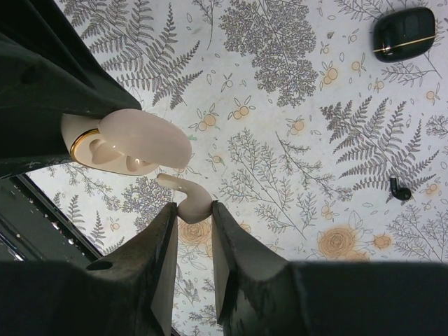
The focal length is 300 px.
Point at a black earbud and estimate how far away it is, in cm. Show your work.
Pixel: (402, 194)
Opposite edges: (390, 182), (408, 199)
Size in pixels = sqrt((408 - 390)^2 + (199 - 182)^2) = 25 px
Physical size ≈ 2.6 cm
Distance from the camera = focal length * physical size / size in pixels = 300 * 2.6 / 25 = 31.2 cm
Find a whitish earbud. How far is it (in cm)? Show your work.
Pixel: (194, 209)
Opposite edges: (176, 177), (202, 219)
Size in pixels = sqrt((202 - 176)^2 + (219 - 177)^2) = 49 px
Physical size ≈ 2.4 cm
Distance from the camera = focal length * physical size / size in pixels = 300 * 2.4 / 49 = 14.7 cm
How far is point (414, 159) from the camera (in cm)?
33.3
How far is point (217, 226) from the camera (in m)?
0.112
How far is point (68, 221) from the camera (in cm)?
34.9
